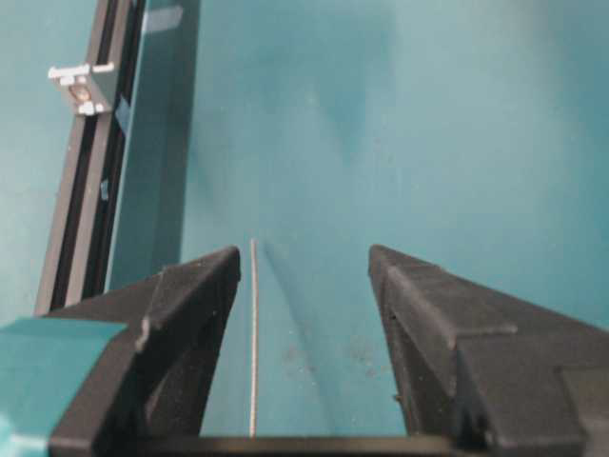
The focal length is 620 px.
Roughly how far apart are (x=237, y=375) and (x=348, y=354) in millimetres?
49

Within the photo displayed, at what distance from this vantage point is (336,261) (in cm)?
29.3

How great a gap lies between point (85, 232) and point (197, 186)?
7.2cm

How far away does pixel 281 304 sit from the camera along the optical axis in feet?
0.934

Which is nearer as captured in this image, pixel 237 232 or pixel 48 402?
pixel 48 402

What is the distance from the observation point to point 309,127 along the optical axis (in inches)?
13.17

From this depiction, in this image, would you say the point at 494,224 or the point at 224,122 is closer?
the point at 494,224

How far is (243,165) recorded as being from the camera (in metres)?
0.325

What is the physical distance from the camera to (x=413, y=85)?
34.3cm

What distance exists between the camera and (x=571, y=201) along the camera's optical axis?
29.9 cm

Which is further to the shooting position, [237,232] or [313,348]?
[237,232]

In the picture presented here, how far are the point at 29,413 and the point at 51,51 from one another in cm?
35.8

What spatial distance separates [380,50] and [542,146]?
0.108 metres

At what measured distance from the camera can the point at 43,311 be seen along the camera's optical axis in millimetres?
254

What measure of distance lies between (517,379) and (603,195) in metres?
0.260

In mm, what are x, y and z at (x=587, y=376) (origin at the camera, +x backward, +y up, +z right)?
(-72, -16, 34)

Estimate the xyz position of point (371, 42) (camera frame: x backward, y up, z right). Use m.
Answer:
(-0.362, 0.114, 0.042)

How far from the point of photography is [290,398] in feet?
0.864

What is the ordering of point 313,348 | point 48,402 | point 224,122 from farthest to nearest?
point 224,122, point 313,348, point 48,402

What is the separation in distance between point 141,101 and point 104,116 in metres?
0.058

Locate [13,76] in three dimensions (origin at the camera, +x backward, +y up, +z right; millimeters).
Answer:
(-368, 96, -171)

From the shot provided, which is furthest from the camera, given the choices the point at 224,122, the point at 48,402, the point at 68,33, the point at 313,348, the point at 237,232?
the point at 68,33

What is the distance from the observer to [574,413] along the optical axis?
6.6cm
